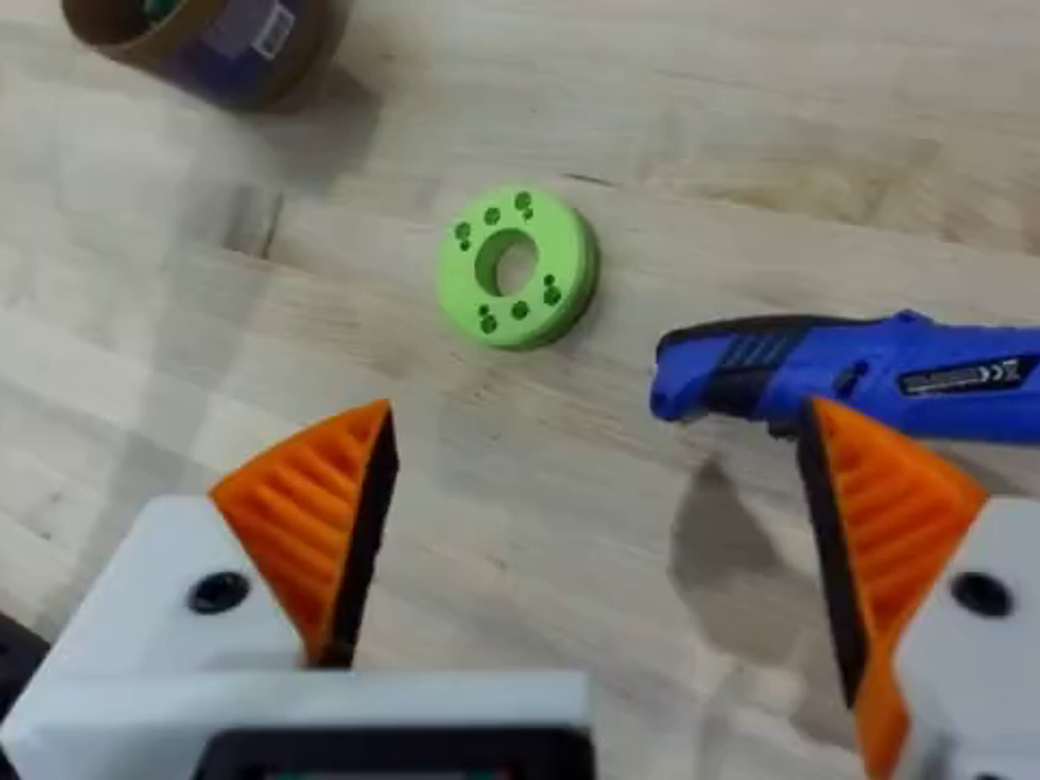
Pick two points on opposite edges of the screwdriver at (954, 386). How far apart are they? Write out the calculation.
Actual size: about 4.5 cm
Opposite edges: (952, 435), (957, 325)
Apparent size = sqrt((957 - 952)^2 + (435 - 325)^2) = 110 px
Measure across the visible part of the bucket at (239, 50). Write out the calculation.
Actual size: about 13.2 cm
Opposite edges: (107, 55), (332, 55)
Apparent size = 332 - 107 = 225 px
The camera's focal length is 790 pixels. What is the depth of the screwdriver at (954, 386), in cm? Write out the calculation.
Distance = focal length * actual size / apparent size = 790 * 4.5 / 110 = 32.3 cm
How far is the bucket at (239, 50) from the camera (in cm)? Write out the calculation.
Distance = focal length * actual size / apparent size = 790 * 13.2 / 225 = 46.3 cm
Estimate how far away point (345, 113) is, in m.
0.51
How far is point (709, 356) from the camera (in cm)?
35.5
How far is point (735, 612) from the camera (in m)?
0.37
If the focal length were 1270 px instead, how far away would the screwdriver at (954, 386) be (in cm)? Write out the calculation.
Distance = focal length * actual size / apparent size = 1270 * 4.5 / 110 = 52.0 cm
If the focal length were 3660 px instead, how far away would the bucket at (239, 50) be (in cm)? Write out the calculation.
Distance = focal length * actual size / apparent size = 3660 * 13.2 / 225 = 214.7 cm
